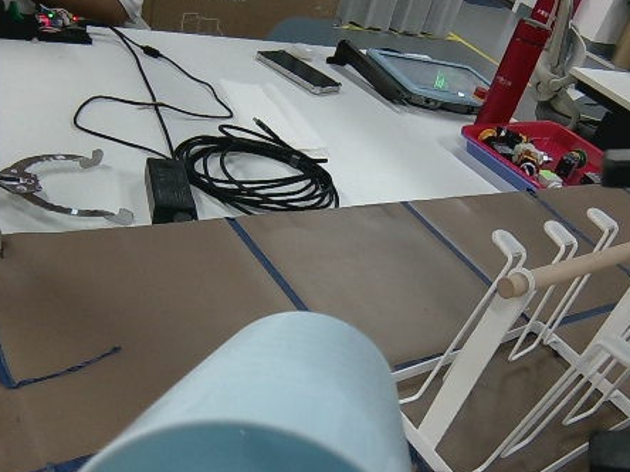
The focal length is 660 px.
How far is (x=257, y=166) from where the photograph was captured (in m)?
0.937

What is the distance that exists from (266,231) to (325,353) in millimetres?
517

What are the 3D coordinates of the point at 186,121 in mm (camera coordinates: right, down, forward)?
(-188, -168, 1001)

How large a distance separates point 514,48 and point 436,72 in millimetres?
242

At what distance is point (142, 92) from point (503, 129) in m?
0.643

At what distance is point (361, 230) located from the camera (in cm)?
73.3

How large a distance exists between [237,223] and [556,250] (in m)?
0.415

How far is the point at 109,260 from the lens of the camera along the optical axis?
1.901 ft

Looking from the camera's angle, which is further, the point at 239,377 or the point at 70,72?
the point at 70,72

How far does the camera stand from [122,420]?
449mm

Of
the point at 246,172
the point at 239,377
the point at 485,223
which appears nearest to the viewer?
the point at 239,377

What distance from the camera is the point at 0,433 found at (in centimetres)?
41.9

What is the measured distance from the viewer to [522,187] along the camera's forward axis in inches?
43.98

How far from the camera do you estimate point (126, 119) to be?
95.6 cm

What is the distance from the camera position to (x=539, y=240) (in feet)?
2.730

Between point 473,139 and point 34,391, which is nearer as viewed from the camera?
point 34,391

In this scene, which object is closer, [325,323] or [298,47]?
[325,323]

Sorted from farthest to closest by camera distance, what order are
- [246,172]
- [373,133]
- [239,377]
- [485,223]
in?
[373,133], [246,172], [485,223], [239,377]

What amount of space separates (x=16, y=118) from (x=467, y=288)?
60.5cm

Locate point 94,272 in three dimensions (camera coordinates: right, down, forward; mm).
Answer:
(-182, 31, 562)

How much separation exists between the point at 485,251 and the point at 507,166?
1.336 ft

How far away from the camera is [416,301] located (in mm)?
649

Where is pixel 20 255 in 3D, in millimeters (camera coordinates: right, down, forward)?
(-237, 17, 553)
